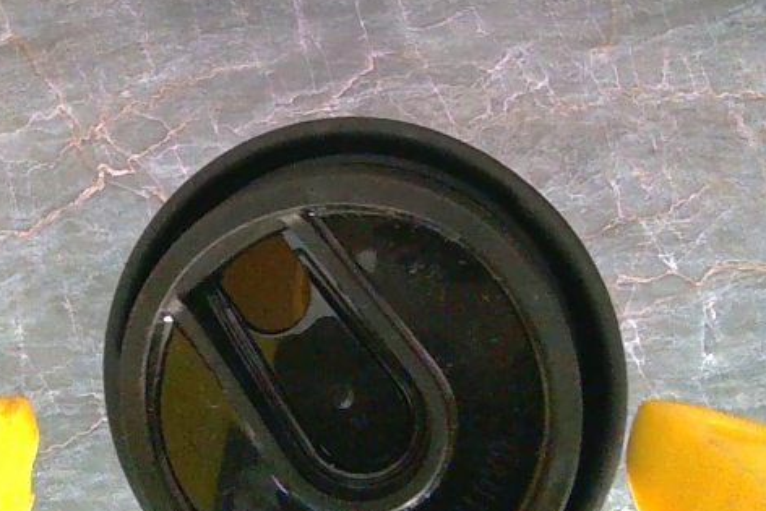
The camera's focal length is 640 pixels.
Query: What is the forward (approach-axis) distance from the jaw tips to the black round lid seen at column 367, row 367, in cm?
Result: 0.6 cm
